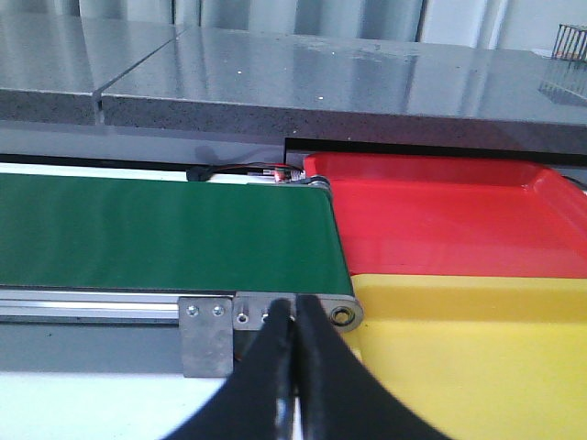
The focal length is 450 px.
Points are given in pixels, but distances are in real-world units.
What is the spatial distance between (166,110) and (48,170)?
0.557 feet

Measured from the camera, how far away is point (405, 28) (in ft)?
3.60

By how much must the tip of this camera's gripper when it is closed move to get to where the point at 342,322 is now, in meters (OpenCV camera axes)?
(0.029, 0.040, 0.173)

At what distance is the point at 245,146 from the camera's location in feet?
1.93

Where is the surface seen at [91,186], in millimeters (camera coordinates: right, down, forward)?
(-177, -21, 390)

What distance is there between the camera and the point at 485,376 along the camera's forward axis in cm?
32.3

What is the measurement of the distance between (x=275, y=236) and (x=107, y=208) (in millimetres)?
138

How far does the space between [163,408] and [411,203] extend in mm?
374

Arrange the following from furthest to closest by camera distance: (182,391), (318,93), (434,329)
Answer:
1. (318,93)
2. (434,329)
3. (182,391)

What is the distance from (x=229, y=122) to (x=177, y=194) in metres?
0.19

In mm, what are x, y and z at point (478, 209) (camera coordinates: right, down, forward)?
(223, -1, 554)

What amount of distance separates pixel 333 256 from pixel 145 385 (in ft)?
0.51

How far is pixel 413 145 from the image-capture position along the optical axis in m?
0.59

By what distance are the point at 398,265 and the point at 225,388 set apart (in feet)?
1.25

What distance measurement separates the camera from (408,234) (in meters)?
0.49

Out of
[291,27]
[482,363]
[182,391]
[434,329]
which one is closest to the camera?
[182,391]

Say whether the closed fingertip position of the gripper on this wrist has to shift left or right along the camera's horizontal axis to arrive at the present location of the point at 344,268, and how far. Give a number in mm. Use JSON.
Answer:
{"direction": "right", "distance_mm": 32}

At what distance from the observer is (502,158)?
59.1 cm

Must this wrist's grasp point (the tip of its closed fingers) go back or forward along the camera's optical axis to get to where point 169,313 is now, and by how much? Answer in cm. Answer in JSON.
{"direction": "forward", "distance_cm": 16.8}

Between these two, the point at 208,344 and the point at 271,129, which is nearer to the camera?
the point at 208,344

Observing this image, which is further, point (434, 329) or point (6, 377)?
point (434, 329)

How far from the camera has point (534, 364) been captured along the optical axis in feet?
1.10

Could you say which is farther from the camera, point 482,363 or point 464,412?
point 482,363

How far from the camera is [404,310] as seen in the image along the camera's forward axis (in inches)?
14.35

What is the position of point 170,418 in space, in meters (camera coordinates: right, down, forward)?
(-0.079, 0.131, 0.284)

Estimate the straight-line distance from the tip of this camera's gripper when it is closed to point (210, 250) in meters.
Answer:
0.21

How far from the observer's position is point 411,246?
47.2 cm
